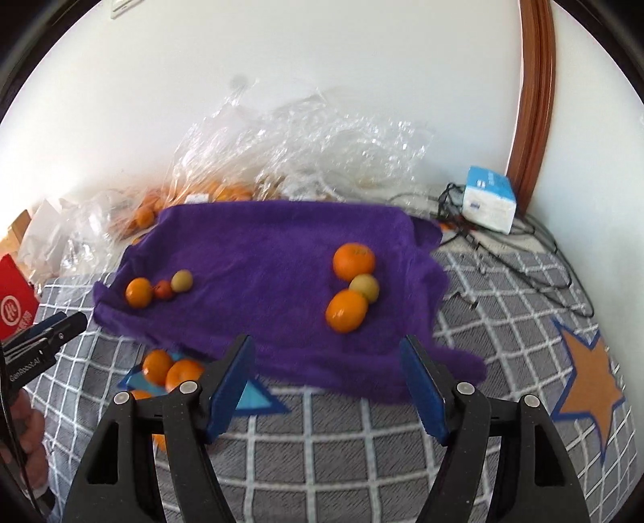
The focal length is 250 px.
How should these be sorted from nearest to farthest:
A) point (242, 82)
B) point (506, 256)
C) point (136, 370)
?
1. point (136, 370)
2. point (506, 256)
3. point (242, 82)

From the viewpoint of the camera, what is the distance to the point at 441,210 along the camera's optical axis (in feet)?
1.188

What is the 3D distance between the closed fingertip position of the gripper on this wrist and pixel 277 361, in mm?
54

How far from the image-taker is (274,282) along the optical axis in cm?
25.0

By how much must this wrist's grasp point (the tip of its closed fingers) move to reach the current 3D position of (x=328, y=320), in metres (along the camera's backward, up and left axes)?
(-0.072, -0.002, 0.000)

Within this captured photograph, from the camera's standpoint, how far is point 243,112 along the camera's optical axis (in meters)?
0.269

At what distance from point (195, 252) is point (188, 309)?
98 millimetres

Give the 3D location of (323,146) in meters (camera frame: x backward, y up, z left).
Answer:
(-0.339, 0.192, 0.005)

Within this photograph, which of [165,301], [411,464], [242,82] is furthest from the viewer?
[242,82]

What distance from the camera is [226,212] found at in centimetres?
31.4

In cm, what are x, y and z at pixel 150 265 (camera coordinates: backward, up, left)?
(-25.8, 1.1, 22.5)

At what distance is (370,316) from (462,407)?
155mm

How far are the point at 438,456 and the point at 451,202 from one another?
0.364 metres

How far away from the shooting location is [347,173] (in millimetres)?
357

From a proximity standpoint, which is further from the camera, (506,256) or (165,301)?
(506,256)

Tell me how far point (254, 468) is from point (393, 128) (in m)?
0.393

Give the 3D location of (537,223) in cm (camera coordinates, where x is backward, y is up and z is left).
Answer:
(-37.1, 10.5, -43.8)

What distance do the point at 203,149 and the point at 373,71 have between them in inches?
12.33

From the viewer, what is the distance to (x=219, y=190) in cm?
34.2

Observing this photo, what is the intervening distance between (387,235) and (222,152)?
29.7 cm

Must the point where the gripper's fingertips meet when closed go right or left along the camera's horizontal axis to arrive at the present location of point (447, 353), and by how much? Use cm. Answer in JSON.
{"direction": "right", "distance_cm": 8.2}

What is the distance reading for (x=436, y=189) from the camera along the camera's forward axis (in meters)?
0.423

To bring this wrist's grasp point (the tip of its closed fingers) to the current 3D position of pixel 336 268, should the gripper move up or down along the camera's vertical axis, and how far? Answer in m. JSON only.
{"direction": "up", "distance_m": 0.042}

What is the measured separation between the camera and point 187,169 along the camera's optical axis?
349 millimetres

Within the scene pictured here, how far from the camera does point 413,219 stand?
0.968 feet

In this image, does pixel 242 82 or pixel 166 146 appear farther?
pixel 166 146

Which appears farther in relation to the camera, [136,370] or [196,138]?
[196,138]
